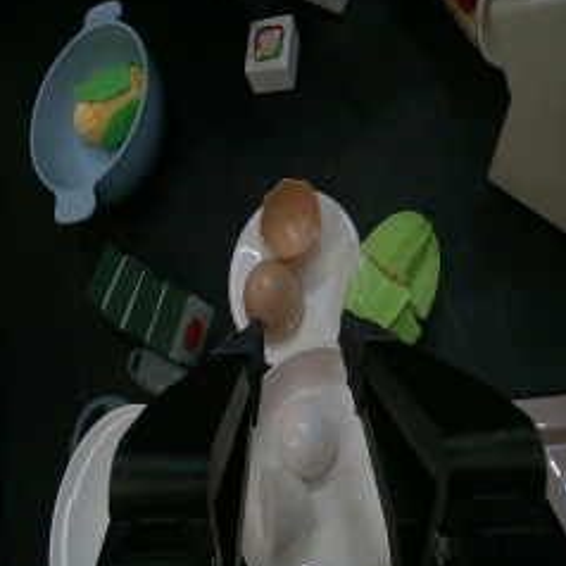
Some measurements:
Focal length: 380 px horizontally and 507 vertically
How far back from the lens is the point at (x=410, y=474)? Roughly 107 millimeters.
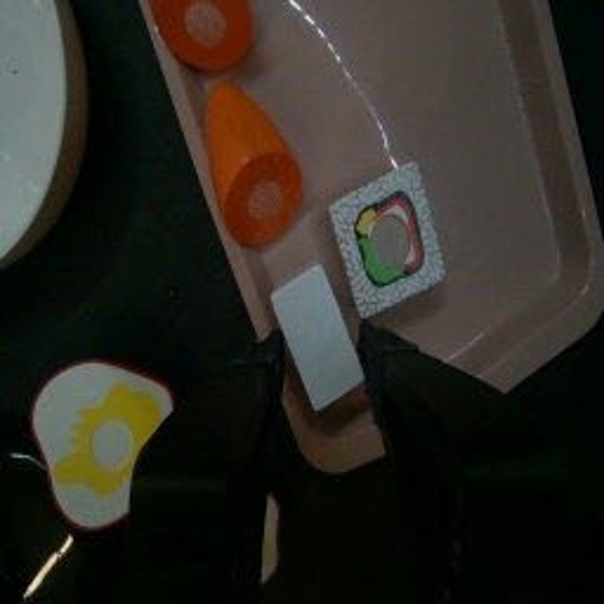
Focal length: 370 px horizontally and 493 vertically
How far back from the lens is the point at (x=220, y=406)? Roughly 89 millimeters.
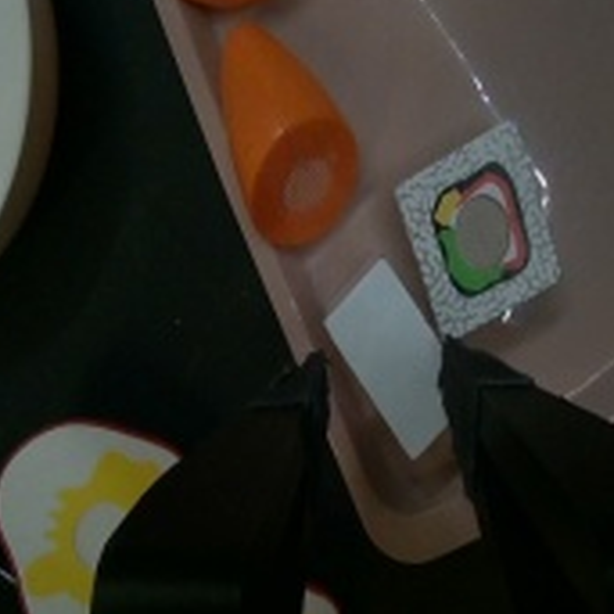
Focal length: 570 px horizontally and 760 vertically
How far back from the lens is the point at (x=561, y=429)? Roughly 94 millimeters.
